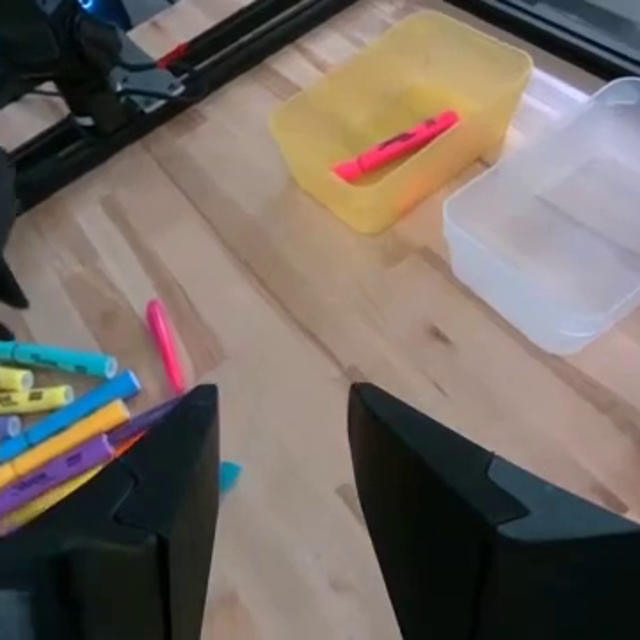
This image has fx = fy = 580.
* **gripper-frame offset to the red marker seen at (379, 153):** Right: 4.2 in; up: 0.5 in; forward: 16.4 in.
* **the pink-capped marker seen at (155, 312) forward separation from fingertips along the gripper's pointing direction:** 14.0 in.
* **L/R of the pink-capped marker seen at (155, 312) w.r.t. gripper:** Left.
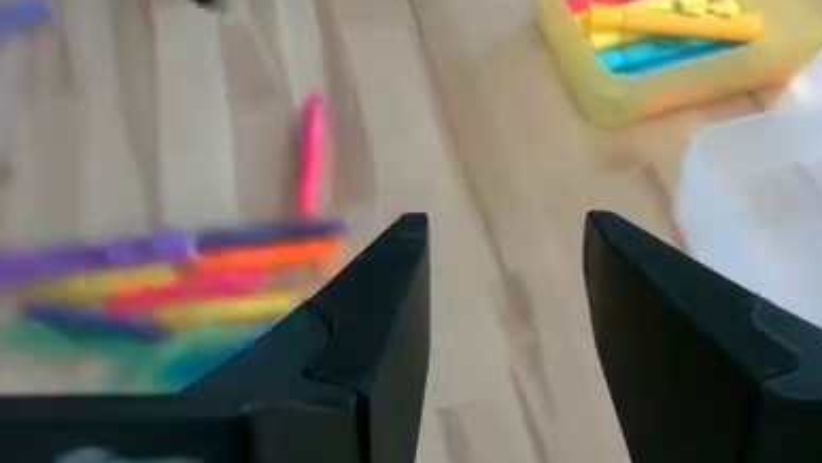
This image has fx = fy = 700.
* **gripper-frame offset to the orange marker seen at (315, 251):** Left: 3.6 in; down: 5.9 in; forward: 10.1 in.
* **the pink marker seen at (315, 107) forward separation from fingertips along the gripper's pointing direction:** 13.3 in.
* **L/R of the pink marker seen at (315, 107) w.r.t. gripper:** Left.
